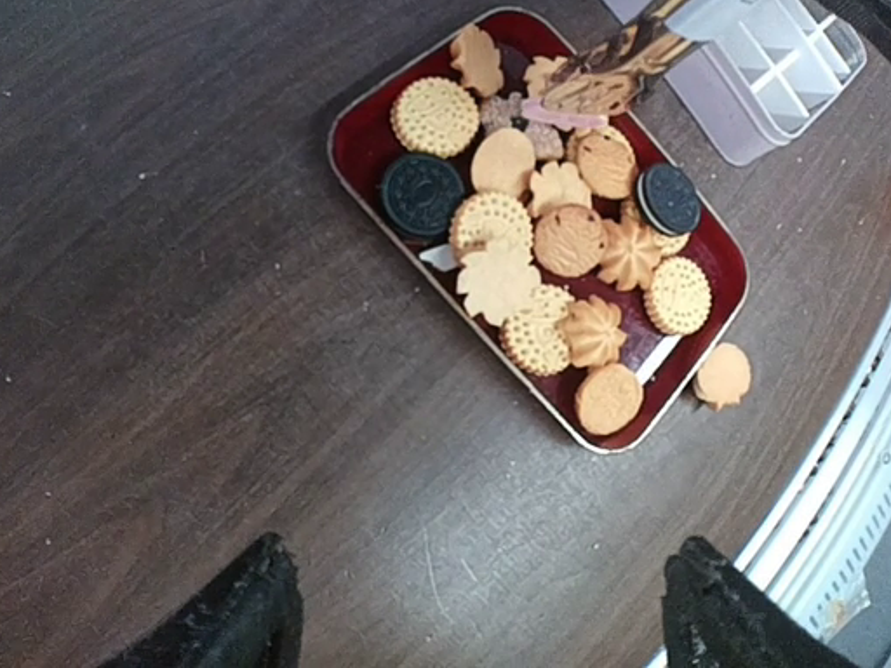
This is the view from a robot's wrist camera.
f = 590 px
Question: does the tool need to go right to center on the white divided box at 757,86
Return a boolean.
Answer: true

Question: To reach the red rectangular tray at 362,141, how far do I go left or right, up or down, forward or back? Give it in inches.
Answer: left: 2.5, up: 0.9, forward: 9.7

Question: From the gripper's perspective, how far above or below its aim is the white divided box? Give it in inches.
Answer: up: 2.1

